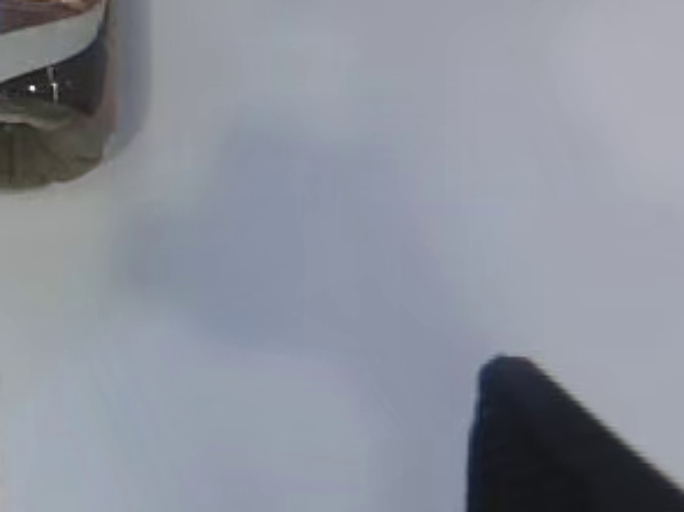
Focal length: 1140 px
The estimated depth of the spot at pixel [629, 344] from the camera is 34.2 centimetres.
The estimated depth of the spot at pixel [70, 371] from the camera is 30.7 centimetres.
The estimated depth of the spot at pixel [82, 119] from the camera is 27.5 centimetres.
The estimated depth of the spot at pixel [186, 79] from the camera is 33.5 centimetres.
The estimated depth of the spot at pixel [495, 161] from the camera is 34.8 centimetres.
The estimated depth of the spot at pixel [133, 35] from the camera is 33.5 centimetres.
